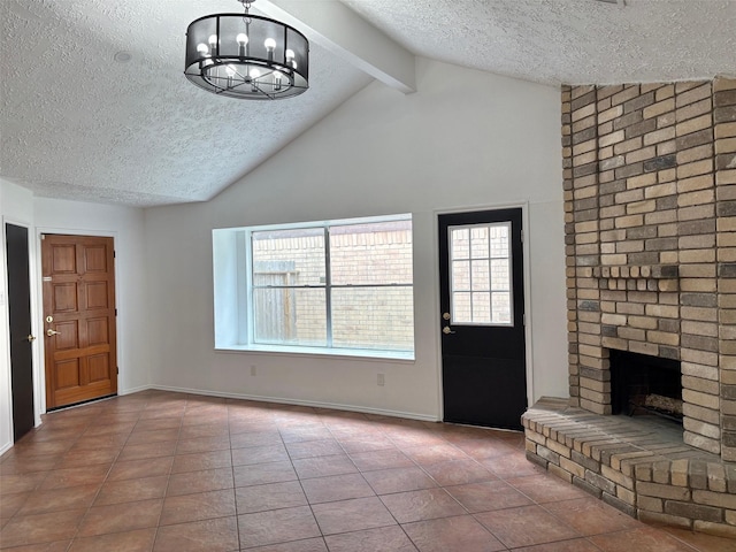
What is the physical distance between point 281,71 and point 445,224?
2.37 meters

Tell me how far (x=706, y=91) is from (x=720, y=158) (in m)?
0.38

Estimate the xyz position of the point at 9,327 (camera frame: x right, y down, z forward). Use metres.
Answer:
(-3.01, 0.43, 4.40)

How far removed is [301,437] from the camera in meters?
4.37

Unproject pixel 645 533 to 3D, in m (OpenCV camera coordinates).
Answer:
(1.42, 1.31, 2.67)

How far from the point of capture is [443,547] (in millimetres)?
2586

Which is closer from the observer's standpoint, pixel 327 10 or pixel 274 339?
pixel 327 10

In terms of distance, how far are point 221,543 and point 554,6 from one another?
3.12 metres

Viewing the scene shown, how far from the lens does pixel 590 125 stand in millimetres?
3664

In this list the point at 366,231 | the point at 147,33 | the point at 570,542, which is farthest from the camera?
the point at 366,231

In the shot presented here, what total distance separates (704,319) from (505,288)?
166 cm

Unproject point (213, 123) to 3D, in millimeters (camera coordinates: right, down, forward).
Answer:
(-1342, -1322, 4547)

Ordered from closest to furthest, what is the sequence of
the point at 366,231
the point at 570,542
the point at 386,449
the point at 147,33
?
1. the point at 570,542
2. the point at 147,33
3. the point at 386,449
4. the point at 366,231

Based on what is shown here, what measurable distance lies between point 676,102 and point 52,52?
3.73 m

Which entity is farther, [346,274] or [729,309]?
[346,274]

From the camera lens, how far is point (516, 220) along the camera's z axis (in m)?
4.30

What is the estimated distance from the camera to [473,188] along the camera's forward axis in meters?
4.46

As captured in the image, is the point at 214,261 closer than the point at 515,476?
No

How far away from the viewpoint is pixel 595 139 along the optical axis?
11.9 feet

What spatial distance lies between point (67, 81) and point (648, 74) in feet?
12.0

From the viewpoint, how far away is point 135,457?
158 inches

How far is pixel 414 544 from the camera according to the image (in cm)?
262

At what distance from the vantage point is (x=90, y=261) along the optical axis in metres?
5.91
